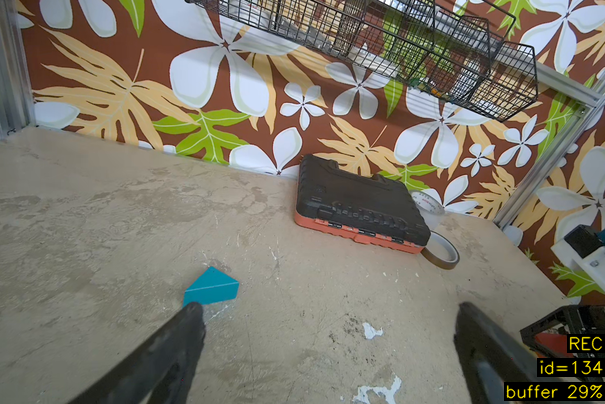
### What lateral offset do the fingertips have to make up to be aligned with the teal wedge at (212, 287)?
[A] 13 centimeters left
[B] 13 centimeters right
A

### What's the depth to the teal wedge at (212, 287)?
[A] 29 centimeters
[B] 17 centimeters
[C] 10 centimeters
A

